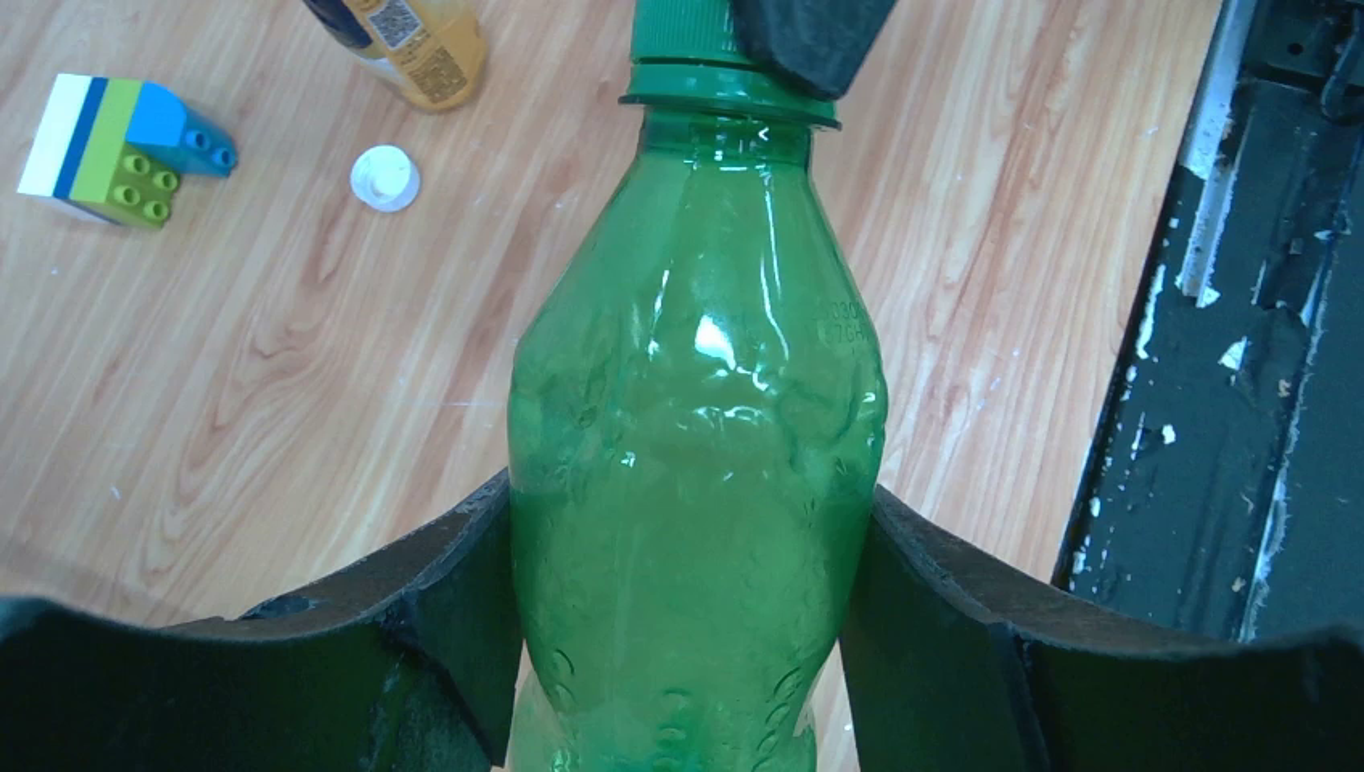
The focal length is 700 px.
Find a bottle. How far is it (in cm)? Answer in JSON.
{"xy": [698, 398], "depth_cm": 9.1}
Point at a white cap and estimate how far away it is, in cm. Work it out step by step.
Position in the image: (385, 180)
Opposite edges: (361, 156), (409, 203)
Size in the image = √((409 - 361)² + (203 - 156)²) = 67 px
Actual size ≈ 3.3 cm
Distance from the camera = focal length · actual size / size in the image = 700 · 3.3 / 67 = 34.5 cm
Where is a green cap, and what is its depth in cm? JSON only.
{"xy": [694, 68], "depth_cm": 8.9}
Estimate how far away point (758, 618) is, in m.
0.10
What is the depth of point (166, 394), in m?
0.34
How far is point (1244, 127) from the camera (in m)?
0.30
